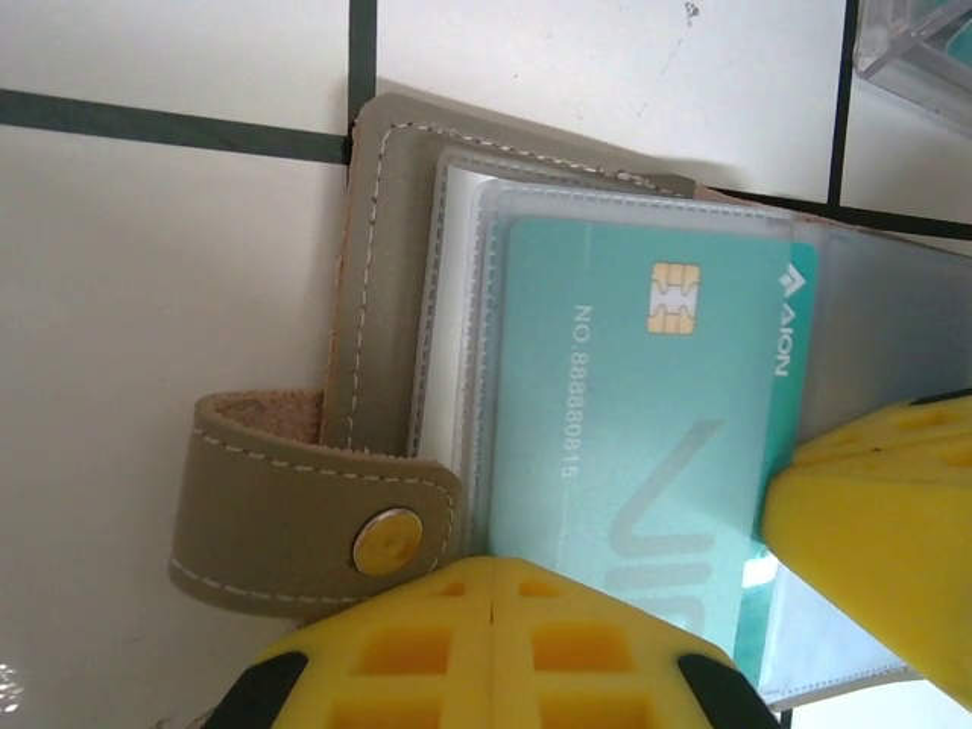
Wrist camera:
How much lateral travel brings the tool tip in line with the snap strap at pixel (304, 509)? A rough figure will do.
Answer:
The lateral shift required before the jaws line up with the snap strap at pixel (304, 509) is 1 in to the left.
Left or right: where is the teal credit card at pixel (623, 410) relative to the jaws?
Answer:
Measured against the claw, the teal credit card at pixel (623, 410) lies right.
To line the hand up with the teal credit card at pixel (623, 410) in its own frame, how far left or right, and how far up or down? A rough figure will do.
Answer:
To center the teal credit card at pixel (623, 410) on the tool axis, the gripper moves 1 in to the right and 1 in up.
